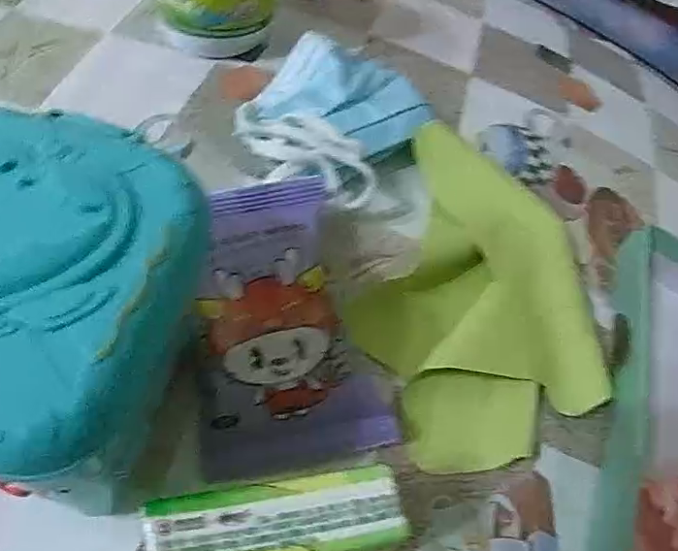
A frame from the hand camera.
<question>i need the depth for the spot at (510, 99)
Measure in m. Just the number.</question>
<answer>0.325</answer>
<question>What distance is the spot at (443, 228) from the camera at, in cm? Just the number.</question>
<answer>24.9</answer>
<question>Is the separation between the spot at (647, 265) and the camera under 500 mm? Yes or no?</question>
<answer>yes</answer>
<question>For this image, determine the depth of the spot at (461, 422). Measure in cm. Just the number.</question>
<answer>20.8</answer>
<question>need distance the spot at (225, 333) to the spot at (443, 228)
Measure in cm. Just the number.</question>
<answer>10.8</answer>
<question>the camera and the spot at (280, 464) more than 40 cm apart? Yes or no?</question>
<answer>no</answer>
